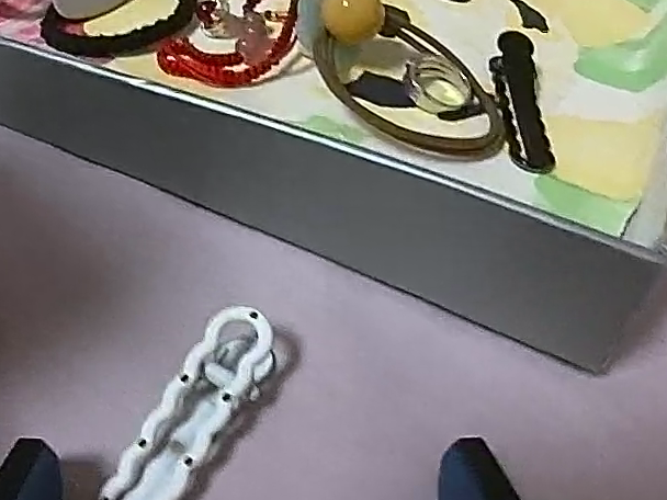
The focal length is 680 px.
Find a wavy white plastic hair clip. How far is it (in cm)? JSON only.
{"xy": [192, 433], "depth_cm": 12.8}
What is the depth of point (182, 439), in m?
0.127
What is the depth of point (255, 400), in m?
0.133
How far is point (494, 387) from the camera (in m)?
0.134
